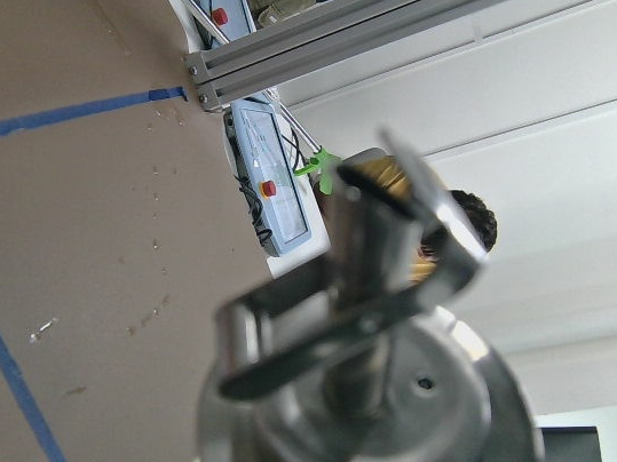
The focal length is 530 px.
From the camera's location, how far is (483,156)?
250.6 centimetres

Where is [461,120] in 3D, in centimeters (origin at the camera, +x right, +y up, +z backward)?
(71.2, 51.4, -248.3)

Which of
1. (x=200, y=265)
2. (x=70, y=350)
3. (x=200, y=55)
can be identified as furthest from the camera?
(x=200, y=55)

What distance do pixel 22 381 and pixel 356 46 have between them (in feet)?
1.429

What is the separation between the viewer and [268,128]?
3.524ft

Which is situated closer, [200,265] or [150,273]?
[150,273]

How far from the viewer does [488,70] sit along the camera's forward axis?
2401 mm

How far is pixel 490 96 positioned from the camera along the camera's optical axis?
243.2cm

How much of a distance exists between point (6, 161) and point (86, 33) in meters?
0.169

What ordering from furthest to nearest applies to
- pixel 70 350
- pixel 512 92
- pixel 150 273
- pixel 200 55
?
pixel 512 92, pixel 200 55, pixel 150 273, pixel 70 350

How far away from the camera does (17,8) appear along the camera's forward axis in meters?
0.371

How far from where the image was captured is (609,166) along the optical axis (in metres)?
2.434

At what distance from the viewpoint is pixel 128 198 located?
0.441 m

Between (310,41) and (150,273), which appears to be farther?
(310,41)

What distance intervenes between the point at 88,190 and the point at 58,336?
11.7 cm

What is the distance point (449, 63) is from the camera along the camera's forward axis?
2418 millimetres

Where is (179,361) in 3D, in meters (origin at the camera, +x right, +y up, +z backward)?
(-0.111, -0.113, -0.453)

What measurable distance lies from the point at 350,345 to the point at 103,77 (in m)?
0.383

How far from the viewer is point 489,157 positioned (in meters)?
2.504

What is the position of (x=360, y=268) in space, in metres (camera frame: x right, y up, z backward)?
(0.016, -0.012, -0.166)

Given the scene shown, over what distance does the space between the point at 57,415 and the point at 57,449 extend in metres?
0.020

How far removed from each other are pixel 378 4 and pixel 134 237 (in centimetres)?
33.5

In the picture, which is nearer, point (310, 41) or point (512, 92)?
point (310, 41)
